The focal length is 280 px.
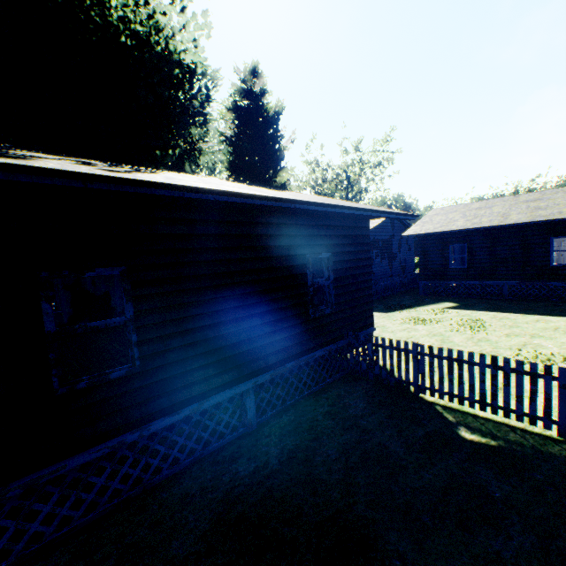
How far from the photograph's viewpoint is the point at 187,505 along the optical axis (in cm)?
416

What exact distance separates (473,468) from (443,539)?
4.95 feet

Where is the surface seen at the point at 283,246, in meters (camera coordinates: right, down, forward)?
(0.01, -0.83, 6.41)

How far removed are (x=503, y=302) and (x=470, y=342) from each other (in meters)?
8.72

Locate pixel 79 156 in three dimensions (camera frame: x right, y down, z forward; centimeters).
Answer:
(-566, -350, 786)

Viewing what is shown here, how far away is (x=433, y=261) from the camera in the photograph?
65.8 feet

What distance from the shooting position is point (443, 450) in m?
4.89

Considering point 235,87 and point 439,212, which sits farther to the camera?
point 439,212

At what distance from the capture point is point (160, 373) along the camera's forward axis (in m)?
4.57

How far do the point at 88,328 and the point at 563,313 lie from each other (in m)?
18.2

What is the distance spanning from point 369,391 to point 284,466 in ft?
10.6

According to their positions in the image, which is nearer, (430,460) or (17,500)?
(17,500)

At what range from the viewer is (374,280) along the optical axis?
23.1 m

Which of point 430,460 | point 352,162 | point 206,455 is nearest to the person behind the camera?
point 430,460

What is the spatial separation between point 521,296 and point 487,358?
12718 millimetres

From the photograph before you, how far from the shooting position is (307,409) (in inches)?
256

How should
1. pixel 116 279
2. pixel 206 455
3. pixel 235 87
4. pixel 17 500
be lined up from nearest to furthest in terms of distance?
pixel 17 500
pixel 206 455
pixel 116 279
pixel 235 87

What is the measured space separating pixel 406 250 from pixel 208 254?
1017 inches

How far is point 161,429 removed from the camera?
15.4ft

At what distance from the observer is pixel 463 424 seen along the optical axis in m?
5.57

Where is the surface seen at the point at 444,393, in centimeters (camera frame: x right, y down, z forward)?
(362, 249, 635)

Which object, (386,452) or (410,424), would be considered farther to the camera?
(410,424)

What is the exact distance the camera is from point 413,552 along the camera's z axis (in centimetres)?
329
